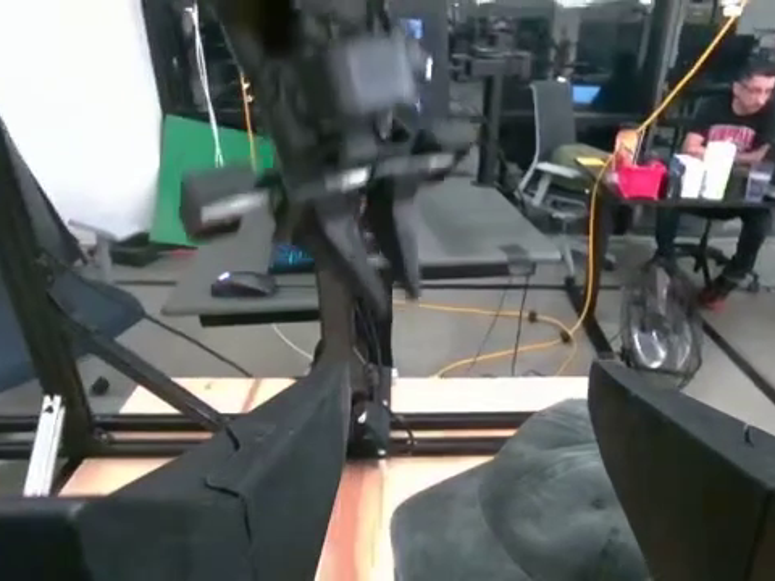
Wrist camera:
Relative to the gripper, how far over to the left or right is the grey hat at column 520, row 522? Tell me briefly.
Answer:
About 5.6 centimeters to the right.
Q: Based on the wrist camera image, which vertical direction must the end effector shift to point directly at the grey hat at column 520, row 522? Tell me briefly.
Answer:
That's a move down.
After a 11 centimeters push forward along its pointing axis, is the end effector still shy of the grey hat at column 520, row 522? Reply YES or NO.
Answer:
YES
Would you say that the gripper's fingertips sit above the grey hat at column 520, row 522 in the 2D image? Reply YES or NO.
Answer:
YES.
